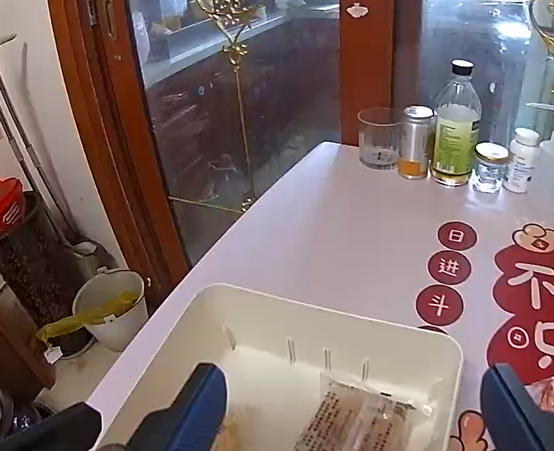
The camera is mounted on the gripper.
From where this photo was taken, how far away is the spot at pixel (244, 252)? Use m. Digits only.
0.569
From where the camera is, is the spot at pixel (462, 68) the more distant one compared to the cream tray seen at (323, 328)? True or false?
True
What's the range from the camera to the spot at pixel (342, 12)? Use m. Digits only.
0.646
